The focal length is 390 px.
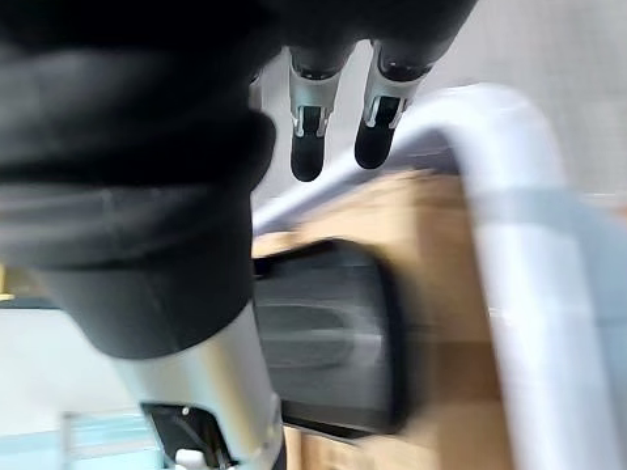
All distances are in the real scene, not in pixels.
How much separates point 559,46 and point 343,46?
73.4cm

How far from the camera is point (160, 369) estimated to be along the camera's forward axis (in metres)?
0.066

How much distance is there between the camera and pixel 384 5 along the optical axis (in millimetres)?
70

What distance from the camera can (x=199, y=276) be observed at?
60 millimetres

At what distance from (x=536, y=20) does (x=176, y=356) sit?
83.2cm

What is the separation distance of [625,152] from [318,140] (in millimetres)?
588

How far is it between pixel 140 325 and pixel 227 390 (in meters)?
0.022

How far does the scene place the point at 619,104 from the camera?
58.1 centimetres

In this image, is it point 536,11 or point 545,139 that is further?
point 536,11

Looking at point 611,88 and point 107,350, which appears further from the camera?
point 611,88

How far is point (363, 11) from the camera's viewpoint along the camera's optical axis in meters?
0.070

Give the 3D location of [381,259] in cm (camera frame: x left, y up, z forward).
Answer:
(-4.5, -1.7, 27.5)

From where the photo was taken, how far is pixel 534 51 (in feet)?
2.278

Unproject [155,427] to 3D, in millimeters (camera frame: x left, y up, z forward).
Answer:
(30, -37, 73)

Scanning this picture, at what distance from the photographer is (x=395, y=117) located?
0.163 meters

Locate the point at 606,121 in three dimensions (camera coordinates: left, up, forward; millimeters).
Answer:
(-410, 160, 595)

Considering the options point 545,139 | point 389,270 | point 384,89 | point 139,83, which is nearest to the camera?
point 139,83

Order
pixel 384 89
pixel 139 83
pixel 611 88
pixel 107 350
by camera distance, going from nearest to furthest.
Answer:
pixel 139 83
pixel 107 350
pixel 384 89
pixel 611 88

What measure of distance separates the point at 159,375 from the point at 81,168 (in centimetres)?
3.8

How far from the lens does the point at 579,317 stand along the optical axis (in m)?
0.186

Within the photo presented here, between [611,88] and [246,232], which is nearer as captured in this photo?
[246,232]

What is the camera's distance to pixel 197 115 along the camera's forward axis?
0.050 m

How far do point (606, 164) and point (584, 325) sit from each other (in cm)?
51.9
